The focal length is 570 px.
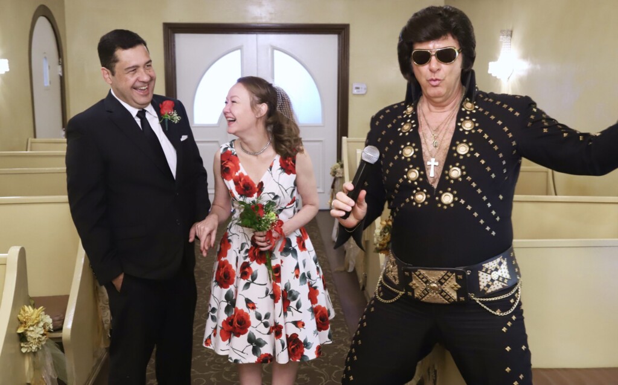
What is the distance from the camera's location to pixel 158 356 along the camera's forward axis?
2430 millimetres

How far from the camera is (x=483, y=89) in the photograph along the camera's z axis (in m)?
6.88

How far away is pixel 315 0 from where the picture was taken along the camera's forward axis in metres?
7.72

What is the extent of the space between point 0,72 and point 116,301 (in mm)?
3960

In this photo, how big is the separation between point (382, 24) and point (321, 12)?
85 centimetres

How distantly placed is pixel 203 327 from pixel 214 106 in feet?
15.0

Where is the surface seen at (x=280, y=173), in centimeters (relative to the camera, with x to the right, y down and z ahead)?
(-11, -8, 230)

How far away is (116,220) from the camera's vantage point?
220cm

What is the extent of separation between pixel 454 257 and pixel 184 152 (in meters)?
1.25

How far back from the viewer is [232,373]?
3221 mm

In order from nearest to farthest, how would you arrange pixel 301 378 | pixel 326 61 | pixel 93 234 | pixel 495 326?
pixel 495 326
pixel 93 234
pixel 301 378
pixel 326 61

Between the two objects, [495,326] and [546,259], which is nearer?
[495,326]

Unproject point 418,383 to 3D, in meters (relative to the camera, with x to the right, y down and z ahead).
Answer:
(0.45, 0.79, 2.37)

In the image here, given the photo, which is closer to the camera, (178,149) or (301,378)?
(178,149)

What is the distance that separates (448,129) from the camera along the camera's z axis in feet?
5.56

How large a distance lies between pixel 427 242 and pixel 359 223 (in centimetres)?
24

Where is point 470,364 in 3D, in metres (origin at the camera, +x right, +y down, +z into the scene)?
(0.45, 0.48, 1.60)

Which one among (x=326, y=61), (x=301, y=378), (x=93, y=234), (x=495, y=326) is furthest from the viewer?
(x=326, y=61)

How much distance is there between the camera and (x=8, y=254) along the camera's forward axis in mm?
1990

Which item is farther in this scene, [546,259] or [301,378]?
[301,378]

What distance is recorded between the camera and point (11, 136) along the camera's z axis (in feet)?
18.2

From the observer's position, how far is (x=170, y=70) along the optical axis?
7684 millimetres

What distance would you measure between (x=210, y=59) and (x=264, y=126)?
19.0 ft
